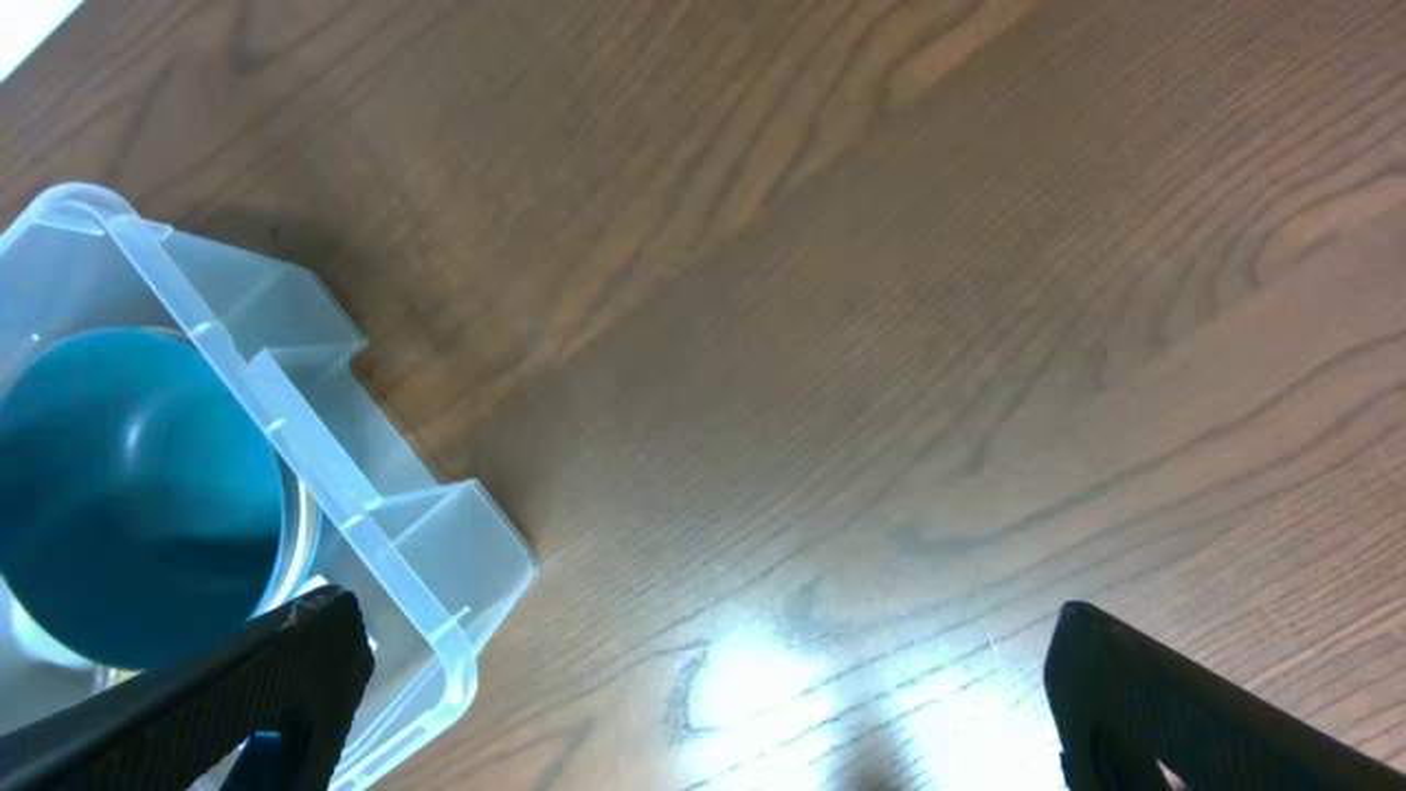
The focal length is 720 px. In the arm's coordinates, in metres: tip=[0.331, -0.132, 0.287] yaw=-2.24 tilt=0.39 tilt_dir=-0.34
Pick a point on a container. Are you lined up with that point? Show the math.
Container: pixel (422, 548)
Spot straight below the gripper: (774, 426)
Offset right in the image ~ -0.148 m
Offset up in the image ~ -0.045 m
Image right, in the arm's axes = (cos(yaw), sin(yaw)) = (cos(-2.24), sin(-2.24)) = (-0.620, -0.784)
Image up, in the arm's axes = (-sin(yaw), cos(yaw)) = (0.784, -0.620)
Move = offset right * image right + offset up * image up = -0.148 * (-0.620, -0.784) + (-0.045) * (0.784, -0.620) = (0.056, 0.144) m
Target = tip + move = (0.331, -0.132) + (0.056, 0.144) = (0.387, 0.012) m
Distance to move = sqrt(0.056**2 + 0.144**2) = 0.155 m
Lined up (within 0.02 m)? 0.155 >= 0.02, so no
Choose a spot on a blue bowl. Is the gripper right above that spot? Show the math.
Blue bowl: pixel (139, 462)
Spot straight below the gripper: (774, 426)
Offset right in the image ~ -0.355 m
Offset up in the image ~ -0.022 m
Image right, in the arm's axes = (cos(yaw), sin(yaw)) = (cos(-2.24), sin(-2.24)) = (-0.620, -0.784)
Image up, in the arm's axes = (-sin(yaw), cos(yaw)) = (0.784, -0.620)
Move = offset right * image right + offset up * image up = -0.355 * (-0.620, -0.784) + (-0.022) * (0.784, -0.620) = (0.203, 0.292) m
Target = tip + move = (0.331, -0.132) + (0.203, 0.292) = (0.534, 0.160) m
Distance to move = sqrt(0.203**2 + 0.292**2) = 0.356 m
Lined up (within 0.02 m)? 0.356 >= 0.02, so no
